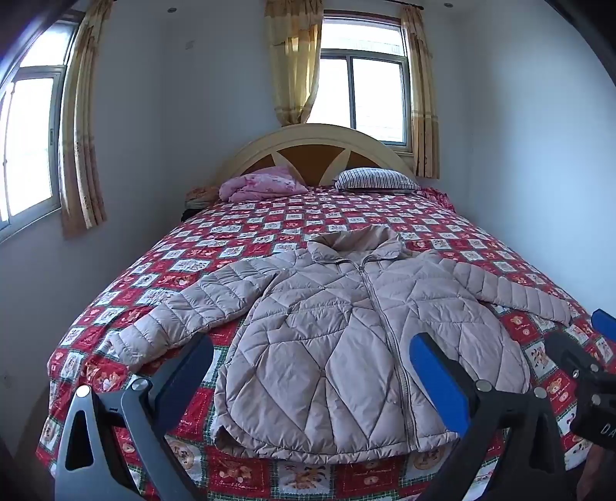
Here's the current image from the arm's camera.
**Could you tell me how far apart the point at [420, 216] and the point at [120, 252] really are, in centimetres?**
195.7

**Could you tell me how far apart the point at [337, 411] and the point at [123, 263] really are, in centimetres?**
179.0

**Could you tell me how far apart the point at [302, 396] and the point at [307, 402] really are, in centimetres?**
1.0

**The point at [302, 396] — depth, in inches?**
9.9

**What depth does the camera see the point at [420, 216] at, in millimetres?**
1097

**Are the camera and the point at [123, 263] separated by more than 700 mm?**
yes

